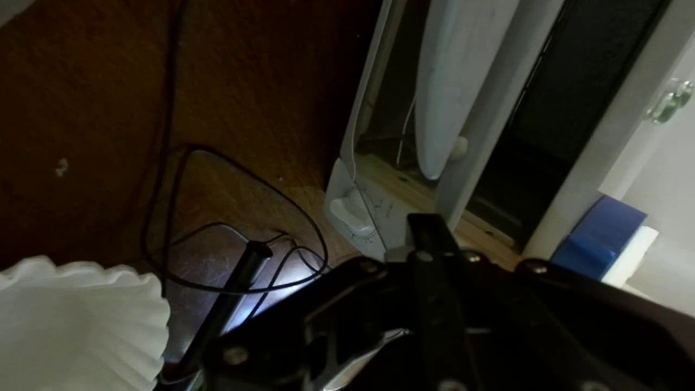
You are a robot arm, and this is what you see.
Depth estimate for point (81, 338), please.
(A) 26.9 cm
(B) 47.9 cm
A
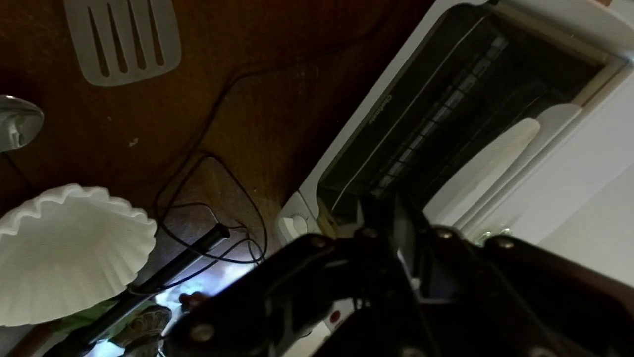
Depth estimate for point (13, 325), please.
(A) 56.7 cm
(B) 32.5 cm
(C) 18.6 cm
B
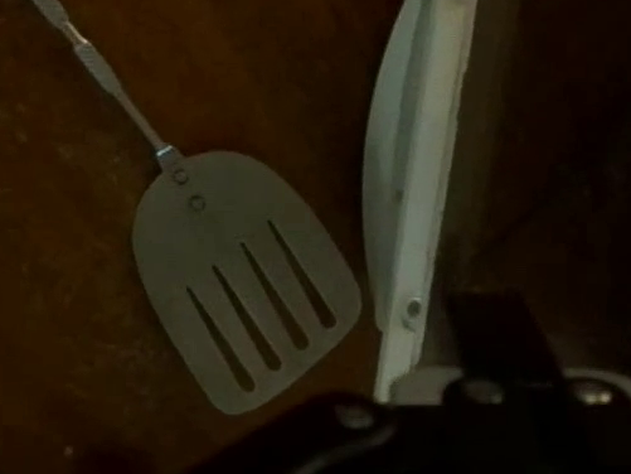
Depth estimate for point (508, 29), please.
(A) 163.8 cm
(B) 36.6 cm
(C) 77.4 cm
B
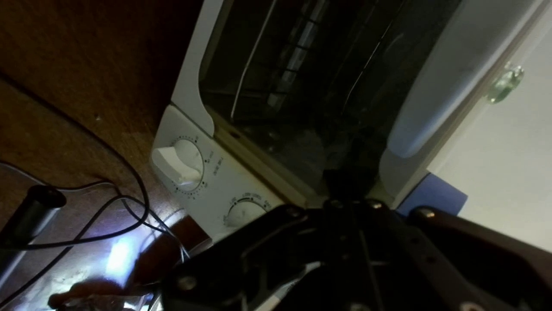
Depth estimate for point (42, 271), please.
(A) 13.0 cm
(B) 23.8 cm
B
